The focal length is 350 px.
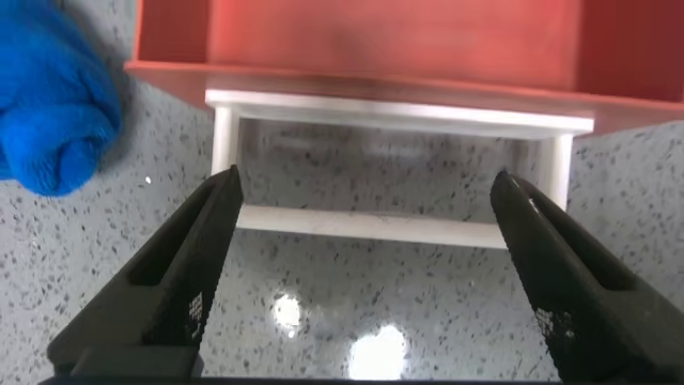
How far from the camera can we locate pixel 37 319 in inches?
7.01

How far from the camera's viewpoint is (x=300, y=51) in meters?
0.18

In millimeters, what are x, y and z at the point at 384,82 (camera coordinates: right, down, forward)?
(14, -36, 111)

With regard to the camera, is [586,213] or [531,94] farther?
[586,213]

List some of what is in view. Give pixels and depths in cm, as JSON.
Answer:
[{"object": "white rectangular loop handle", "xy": [388, 166], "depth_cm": 18.0}]

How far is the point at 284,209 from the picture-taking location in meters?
0.15

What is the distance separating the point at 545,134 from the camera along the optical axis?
14.3cm

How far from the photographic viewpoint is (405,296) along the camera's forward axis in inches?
7.04

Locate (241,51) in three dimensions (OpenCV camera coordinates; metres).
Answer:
(-0.051, -0.075, 0.180)

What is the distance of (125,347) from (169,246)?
0.03 metres

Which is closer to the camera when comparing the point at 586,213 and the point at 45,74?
the point at 45,74

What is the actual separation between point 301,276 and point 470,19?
0.525 feet

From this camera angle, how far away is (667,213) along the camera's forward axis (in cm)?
18.0

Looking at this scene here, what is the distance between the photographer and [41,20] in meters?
0.14

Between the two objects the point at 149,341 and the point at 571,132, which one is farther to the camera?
the point at 571,132

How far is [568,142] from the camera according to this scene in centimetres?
14.2

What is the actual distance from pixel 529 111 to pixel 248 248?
0.14 meters

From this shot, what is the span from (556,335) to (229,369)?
0.15 meters
